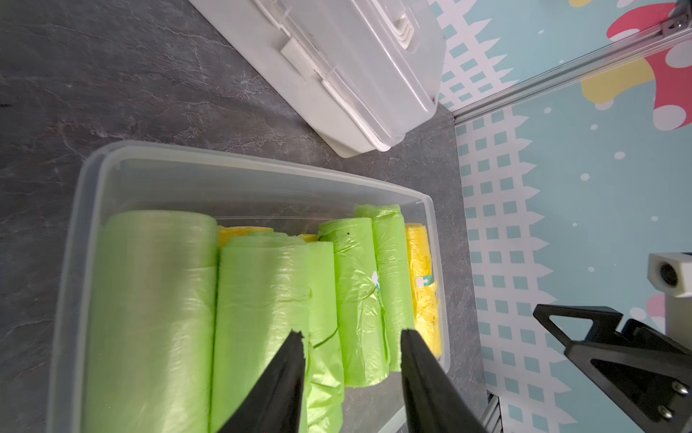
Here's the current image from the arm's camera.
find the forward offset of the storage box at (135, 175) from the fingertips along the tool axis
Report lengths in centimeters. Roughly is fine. 4 cm
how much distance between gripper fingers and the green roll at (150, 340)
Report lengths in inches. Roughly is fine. 3 in
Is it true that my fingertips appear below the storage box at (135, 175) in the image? Yes
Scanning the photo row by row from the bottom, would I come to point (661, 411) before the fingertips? Yes
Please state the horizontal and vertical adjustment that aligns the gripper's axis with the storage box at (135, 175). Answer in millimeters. Left 97 mm, then up 52 mm
